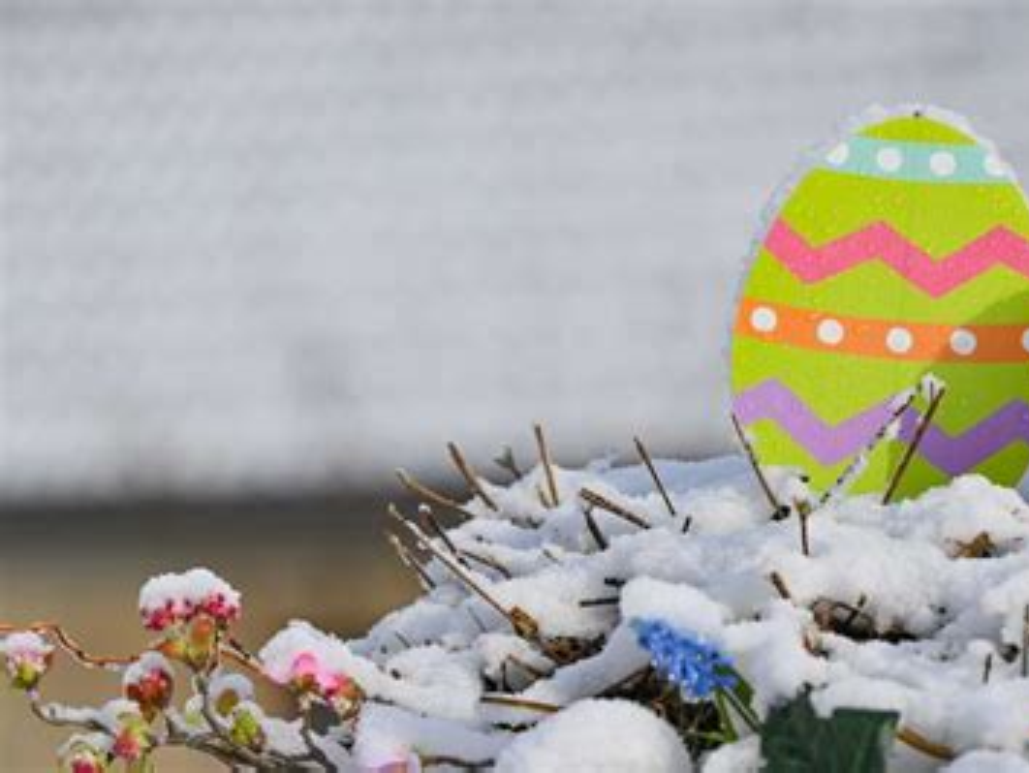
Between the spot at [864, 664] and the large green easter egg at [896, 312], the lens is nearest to the spot at [864, 664].
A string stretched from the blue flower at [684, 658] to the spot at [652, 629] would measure 1.4 centimeters.
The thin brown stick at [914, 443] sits 128.5 centimeters from the camera.
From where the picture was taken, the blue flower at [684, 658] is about 115.0 centimeters away.
